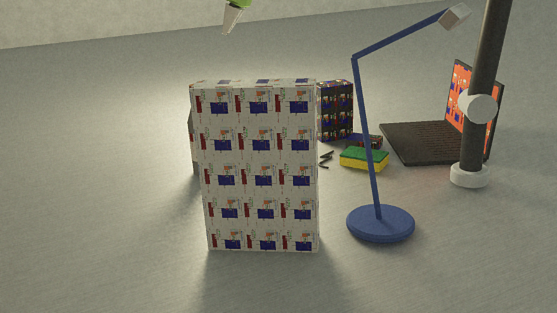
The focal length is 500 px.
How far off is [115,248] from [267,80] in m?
0.447

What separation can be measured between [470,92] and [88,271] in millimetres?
855

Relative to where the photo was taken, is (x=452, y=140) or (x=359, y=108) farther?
(x=452, y=140)

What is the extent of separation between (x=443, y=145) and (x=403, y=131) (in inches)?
5.70

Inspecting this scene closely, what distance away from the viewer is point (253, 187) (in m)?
0.887

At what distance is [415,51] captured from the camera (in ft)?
8.533

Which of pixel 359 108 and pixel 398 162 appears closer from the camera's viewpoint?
pixel 359 108

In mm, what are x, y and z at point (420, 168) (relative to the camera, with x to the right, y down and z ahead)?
(356, 30, 1247)

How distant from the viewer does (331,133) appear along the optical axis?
4.733ft

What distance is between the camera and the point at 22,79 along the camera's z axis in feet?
7.975

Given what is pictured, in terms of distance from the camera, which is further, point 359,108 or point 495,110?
point 495,110

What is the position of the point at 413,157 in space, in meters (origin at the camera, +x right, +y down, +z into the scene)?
(0.349, 0.002, 1.284)

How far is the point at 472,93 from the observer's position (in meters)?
1.074

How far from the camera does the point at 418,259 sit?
2.915 ft

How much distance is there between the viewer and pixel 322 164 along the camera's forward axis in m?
1.302

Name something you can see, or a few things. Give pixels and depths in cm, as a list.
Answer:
- sponge [359,159]: 125.1 cm
- box [258,163]: 86.7 cm

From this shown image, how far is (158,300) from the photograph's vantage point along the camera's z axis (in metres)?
0.819

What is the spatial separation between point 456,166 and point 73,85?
1777 mm
